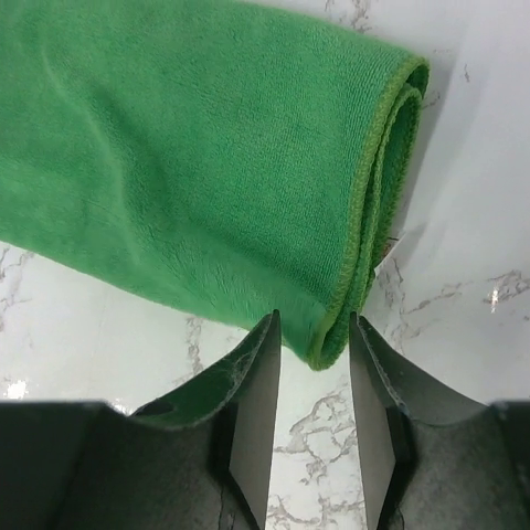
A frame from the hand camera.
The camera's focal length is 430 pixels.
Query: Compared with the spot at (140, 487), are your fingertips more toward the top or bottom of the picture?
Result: Top.
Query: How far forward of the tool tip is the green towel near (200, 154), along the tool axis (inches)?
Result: 3.3in forward.
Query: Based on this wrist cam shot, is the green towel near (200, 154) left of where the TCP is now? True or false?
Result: True
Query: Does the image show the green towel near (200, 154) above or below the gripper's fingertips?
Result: Above.
